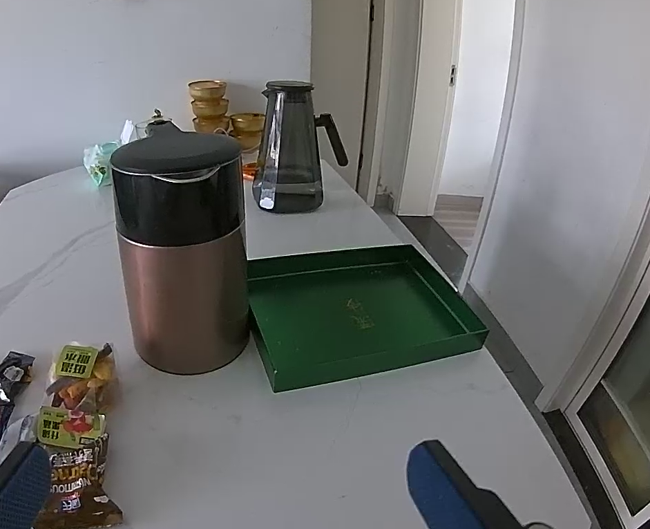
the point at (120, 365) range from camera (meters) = 0.442
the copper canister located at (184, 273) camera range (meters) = 0.388
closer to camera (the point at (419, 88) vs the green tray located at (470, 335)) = green tray located at (470, 335)
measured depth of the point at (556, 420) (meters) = 1.444
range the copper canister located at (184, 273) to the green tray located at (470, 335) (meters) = 0.364
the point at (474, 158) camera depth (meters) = 2.825
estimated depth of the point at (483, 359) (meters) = 0.536
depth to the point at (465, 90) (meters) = 2.496
